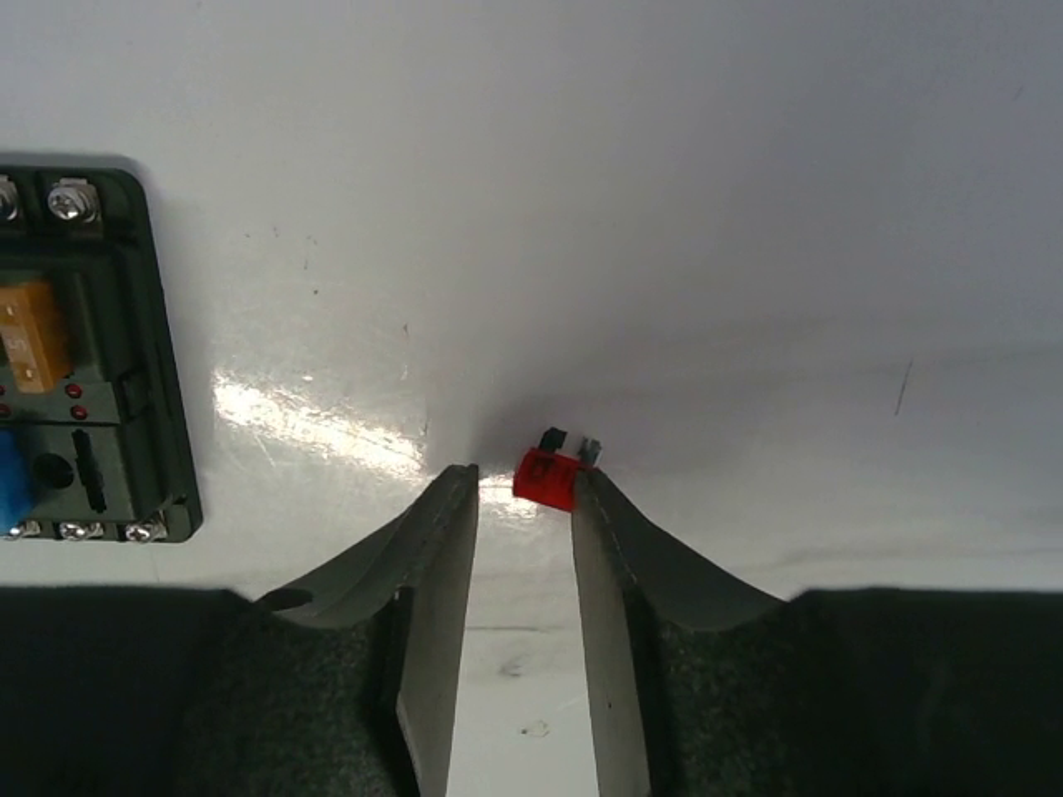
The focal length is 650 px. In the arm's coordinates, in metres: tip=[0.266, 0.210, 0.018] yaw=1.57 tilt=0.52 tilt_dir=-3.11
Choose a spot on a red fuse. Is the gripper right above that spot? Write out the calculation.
Red fuse: at (543, 480)
Going straight down, the gripper lands at: (511, 479)
Gap right in the picture ≈ 0.008 m
Gap up in the picture ≈ -0.001 m
Picture right, in the arm's axes = (cos(yaw), sin(yaw)) = (cos(1.57), sin(1.57)) = (0.001, 1.000)
Picture up, in the arm's axes = (-sin(yaw), cos(yaw)) = (-1.000, 0.001)
Move = gap right × picture right + gap up × picture up = 0.008 × (0.001, 1.000) + (-0.001) × (-1.000, 0.001) = (0.001, 0.008) m
Target = tip + move = (0.266, 0.210) + (0.001, 0.008) = (0.267, 0.218) m
Distance to move = √(0.001² + 0.008²) = 0.008 m
Lined up (within 0.02 m)? 0.008 < 0.02, so yes
